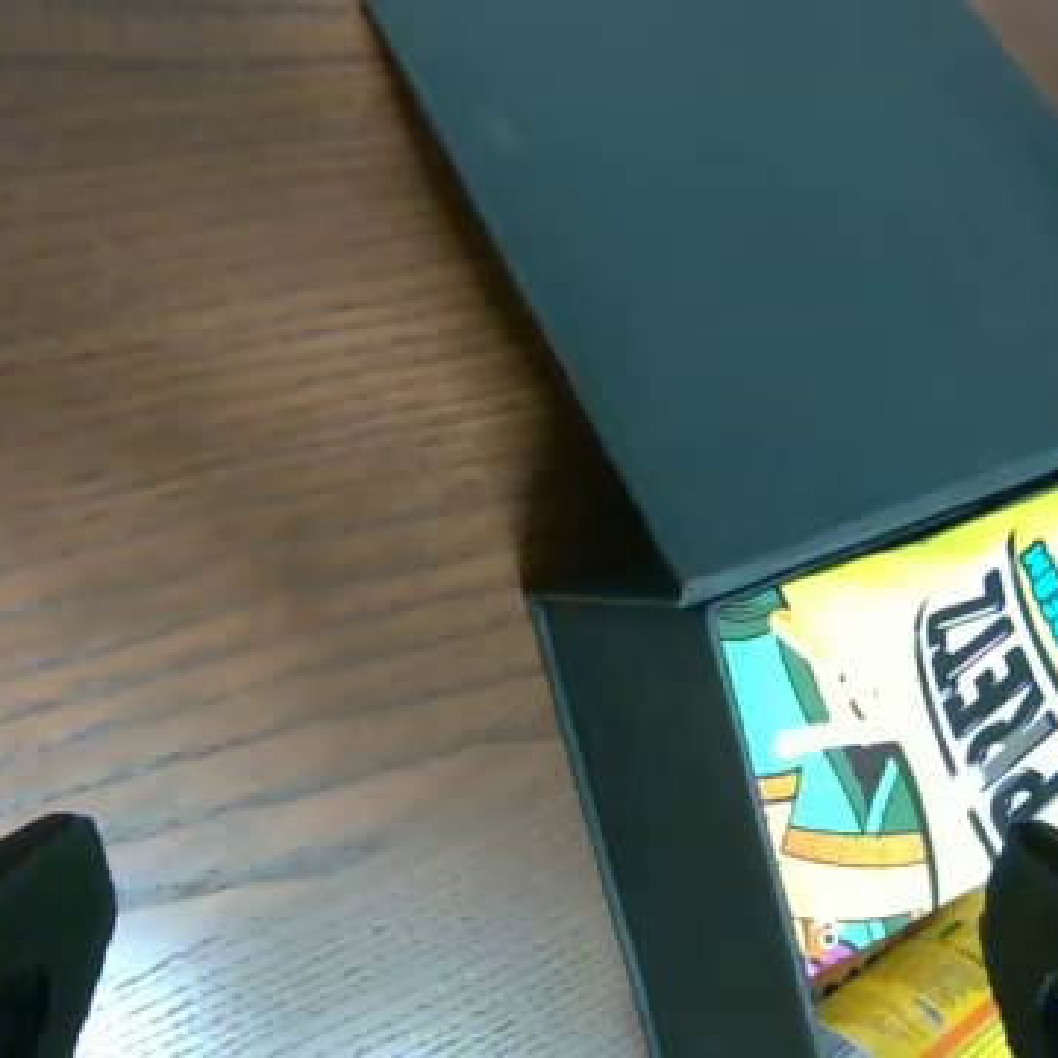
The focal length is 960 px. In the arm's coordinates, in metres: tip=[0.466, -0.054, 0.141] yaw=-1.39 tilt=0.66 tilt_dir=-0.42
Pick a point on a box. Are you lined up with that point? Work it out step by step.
Box: at (880, 324)
Going straight down, the gripper lands at: (289, 707)
Error right in the image ~ 0.123 m
Error up in the image ~ 0.092 m
Image right, in the arm's axes = (cos(yaw), sin(yaw)) = (cos(-1.39), sin(-1.39)) = (0.180, -0.984)
Image up, in the arm's axes = (-sin(yaw), cos(yaw)) = (0.984, 0.180)
Move = error right * image right + error up * image up = 0.123 * (0.180, -0.984) + 0.092 * (0.984, 0.180) = (0.113, -0.104) m
Goal = tip + move = (0.466, -0.054) + (0.113, -0.104) = (0.579, -0.158) m
Length of the move = sqrt(0.113**2 + (-0.104)**2) = 0.154 m
Lined up (within 0.02 m)? 0.154 >= 0.02, so no
